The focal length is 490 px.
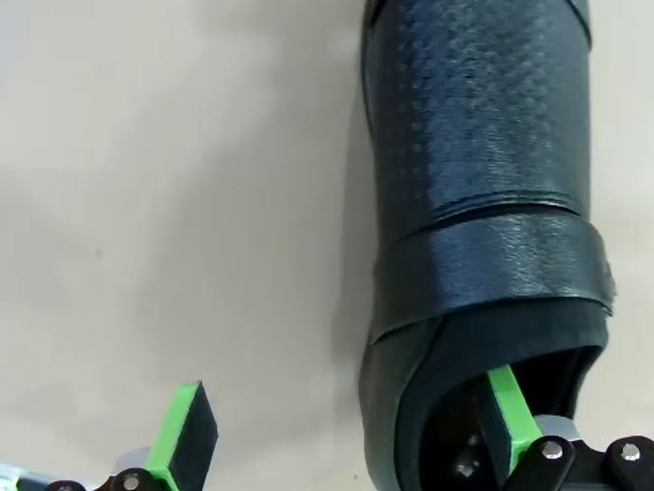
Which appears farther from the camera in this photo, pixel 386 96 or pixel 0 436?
pixel 0 436

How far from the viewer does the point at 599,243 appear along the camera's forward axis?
0.13 m

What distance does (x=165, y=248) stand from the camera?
0.19 meters

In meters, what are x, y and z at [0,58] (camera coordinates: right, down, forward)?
(-0.126, -0.072, 0.150)

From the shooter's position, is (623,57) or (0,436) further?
(0,436)

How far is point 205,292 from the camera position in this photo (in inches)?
7.88

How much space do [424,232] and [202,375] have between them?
5.28 inches

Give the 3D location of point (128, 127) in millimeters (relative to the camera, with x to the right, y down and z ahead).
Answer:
(-74, -44, 170)

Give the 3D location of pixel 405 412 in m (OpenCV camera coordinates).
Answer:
(0.021, 0.046, 0.129)

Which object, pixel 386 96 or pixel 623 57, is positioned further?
pixel 623 57

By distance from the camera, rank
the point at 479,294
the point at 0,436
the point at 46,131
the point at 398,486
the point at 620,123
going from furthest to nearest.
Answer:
the point at 0,436 → the point at 620,123 → the point at 46,131 → the point at 398,486 → the point at 479,294

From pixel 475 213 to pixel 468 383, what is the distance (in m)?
0.05

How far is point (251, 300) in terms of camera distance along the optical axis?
0.20m

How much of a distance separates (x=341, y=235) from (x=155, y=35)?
10.6cm

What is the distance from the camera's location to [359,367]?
0.23 meters

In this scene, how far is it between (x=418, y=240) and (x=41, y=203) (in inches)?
5.82

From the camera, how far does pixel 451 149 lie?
0.427 ft

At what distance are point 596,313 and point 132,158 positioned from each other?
165 millimetres

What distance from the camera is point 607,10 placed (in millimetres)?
172

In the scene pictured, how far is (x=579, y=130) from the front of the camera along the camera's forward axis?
133 mm

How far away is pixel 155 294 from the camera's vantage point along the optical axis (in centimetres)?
19.7

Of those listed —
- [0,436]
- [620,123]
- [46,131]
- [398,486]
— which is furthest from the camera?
[0,436]

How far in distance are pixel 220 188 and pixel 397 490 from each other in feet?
0.41
